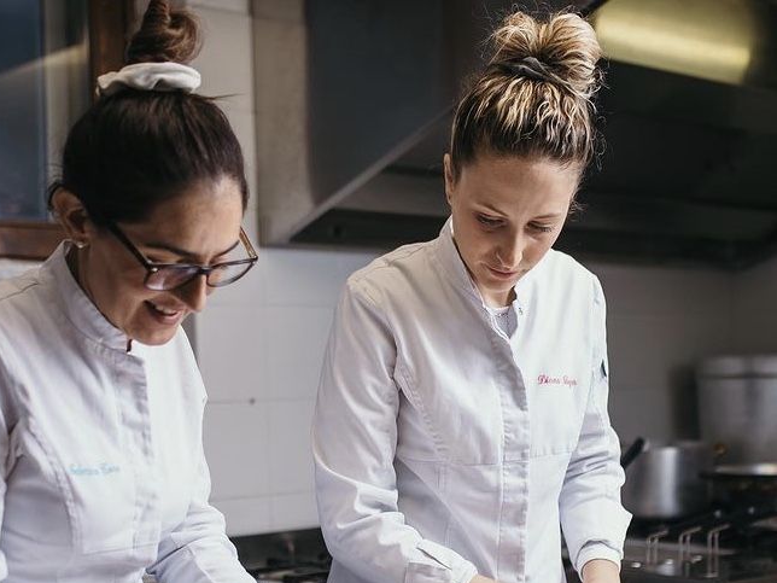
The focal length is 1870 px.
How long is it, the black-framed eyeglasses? Somewhere around 0.16 m.
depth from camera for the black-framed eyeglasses Close to 2.11 m.
